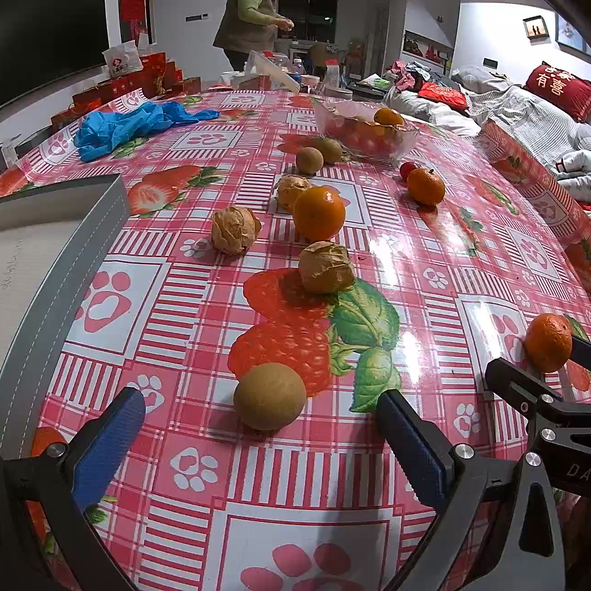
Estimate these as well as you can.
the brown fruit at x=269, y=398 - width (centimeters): 3
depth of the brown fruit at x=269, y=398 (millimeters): 95
